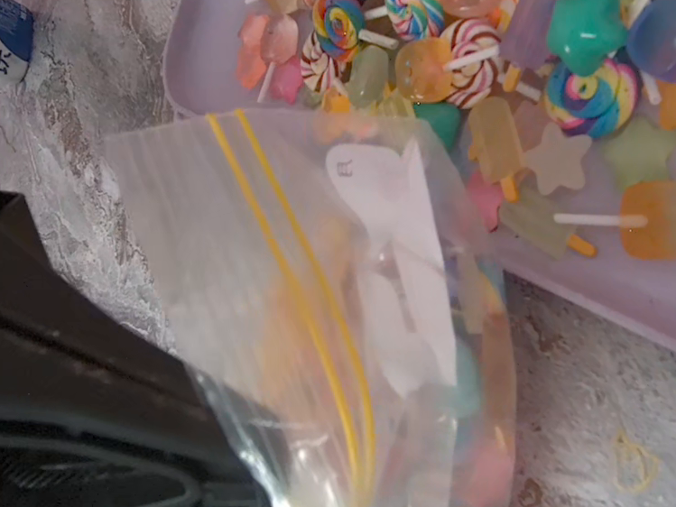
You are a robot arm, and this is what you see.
Am I right that the point at (x=621, y=371) is closer to the camera than the point at (x=4, y=266), or not?
no
Range to the point at (x=525, y=235)? Measure in m. Leave out the unit.
0.201
Is the point at (x=560, y=6) nearer the camera than the point at (x=386, y=40), or is it the reverse?
point at (x=560, y=6)
